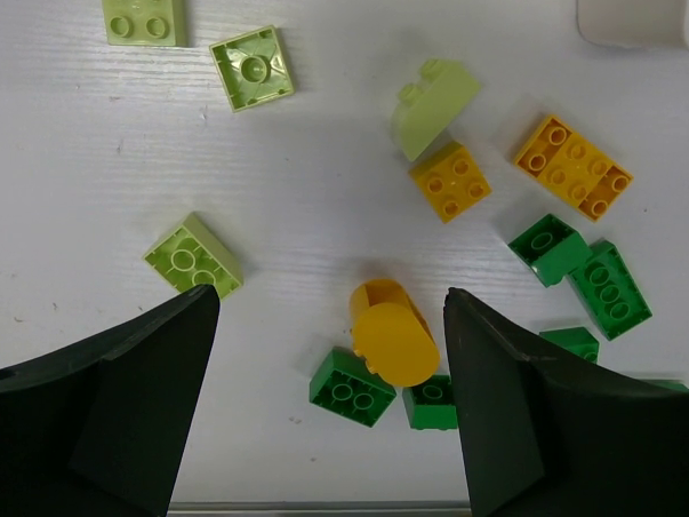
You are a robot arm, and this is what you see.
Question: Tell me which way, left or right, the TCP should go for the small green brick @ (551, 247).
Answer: right

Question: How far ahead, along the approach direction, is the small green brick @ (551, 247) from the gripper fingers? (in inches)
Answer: 3.1 in

